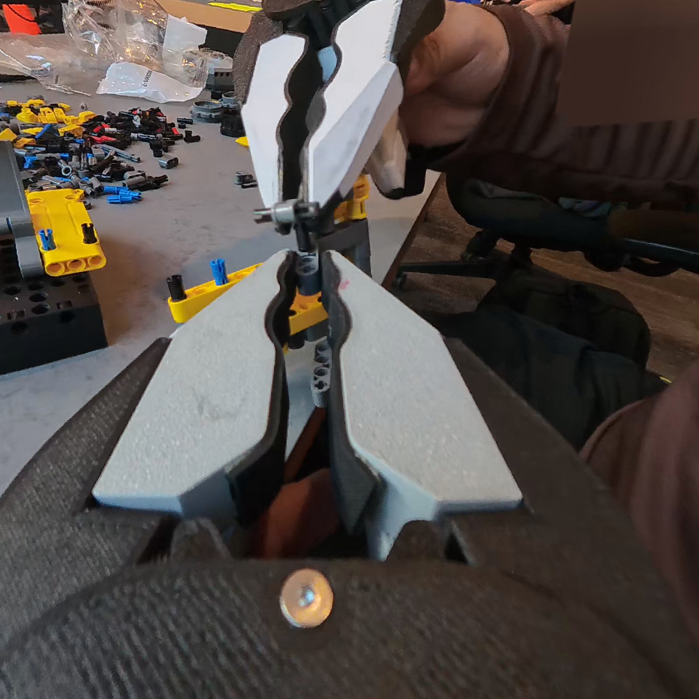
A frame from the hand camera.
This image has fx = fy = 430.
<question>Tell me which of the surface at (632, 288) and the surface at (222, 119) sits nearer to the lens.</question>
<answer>surface at (222, 119)</answer>
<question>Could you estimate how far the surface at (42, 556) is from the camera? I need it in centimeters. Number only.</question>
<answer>6</answer>
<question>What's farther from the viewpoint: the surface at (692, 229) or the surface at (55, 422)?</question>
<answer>surface at (692, 229)</answer>
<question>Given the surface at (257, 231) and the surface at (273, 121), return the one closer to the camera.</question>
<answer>surface at (273, 121)</answer>
